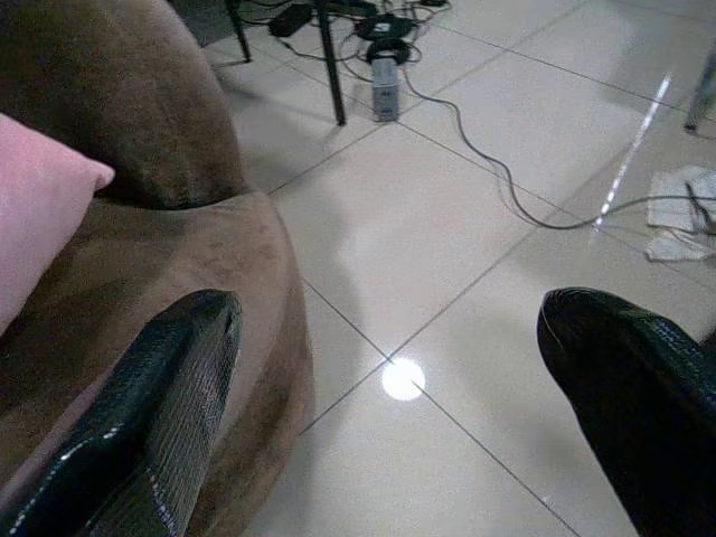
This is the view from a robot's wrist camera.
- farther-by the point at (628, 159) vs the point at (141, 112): 56 cm
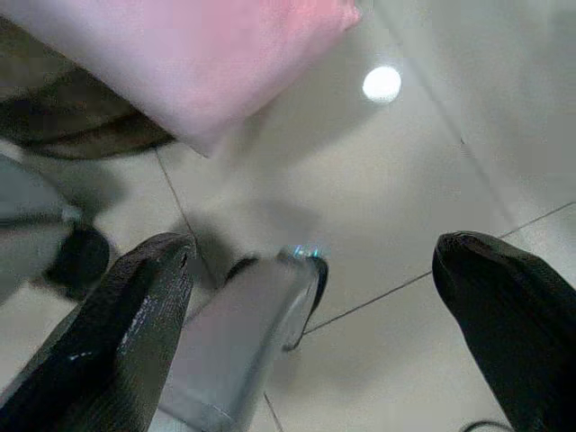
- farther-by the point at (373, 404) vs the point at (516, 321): 57 cm
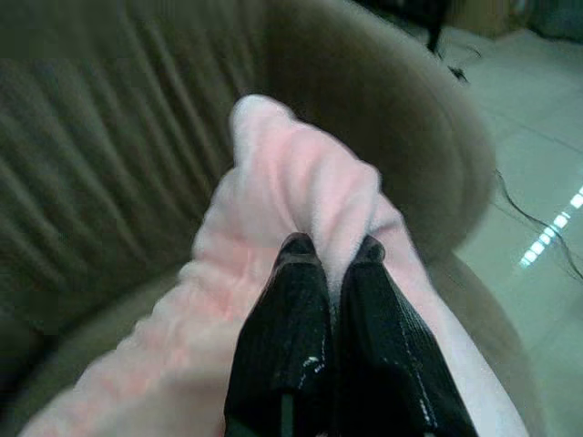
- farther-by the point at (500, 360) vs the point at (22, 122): 10 cm
